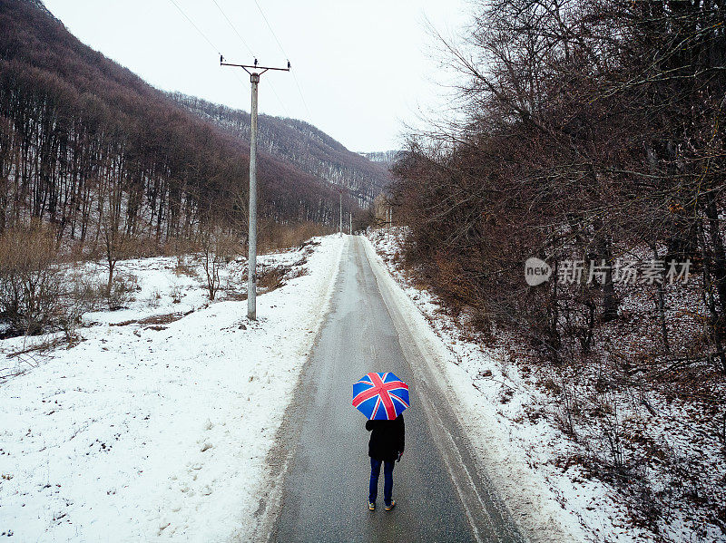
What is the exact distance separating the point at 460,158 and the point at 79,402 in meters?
11.7

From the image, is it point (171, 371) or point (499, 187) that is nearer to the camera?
point (171, 371)

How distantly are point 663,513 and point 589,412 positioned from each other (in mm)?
2264

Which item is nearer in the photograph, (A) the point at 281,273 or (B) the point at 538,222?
(B) the point at 538,222

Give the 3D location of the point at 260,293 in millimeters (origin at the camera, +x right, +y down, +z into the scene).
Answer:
(-5657, 1207, 18656)

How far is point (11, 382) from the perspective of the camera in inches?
259

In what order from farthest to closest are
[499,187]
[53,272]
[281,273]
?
[281,273], [53,272], [499,187]

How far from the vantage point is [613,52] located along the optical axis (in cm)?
588

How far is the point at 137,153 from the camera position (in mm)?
53594

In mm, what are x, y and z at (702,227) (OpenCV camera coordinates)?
(4586, -600, 4543)

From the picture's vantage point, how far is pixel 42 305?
13992 mm

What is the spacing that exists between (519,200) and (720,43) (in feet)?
12.7

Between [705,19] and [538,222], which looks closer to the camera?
[705,19]

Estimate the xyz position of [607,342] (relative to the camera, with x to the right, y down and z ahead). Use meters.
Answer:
(5.53, 1.60, 7.61)

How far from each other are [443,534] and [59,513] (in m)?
4.26

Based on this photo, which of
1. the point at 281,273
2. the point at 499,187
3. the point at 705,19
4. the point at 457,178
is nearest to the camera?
the point at 705,19

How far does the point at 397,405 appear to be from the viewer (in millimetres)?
3617

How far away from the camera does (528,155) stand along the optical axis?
8.04 metres

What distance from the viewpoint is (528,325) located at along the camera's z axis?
7910mm

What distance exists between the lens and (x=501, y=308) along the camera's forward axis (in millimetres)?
8312

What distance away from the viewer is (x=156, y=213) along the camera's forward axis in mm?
52094

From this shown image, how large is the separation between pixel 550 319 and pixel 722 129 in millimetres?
4482

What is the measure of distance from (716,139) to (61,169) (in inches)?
2426
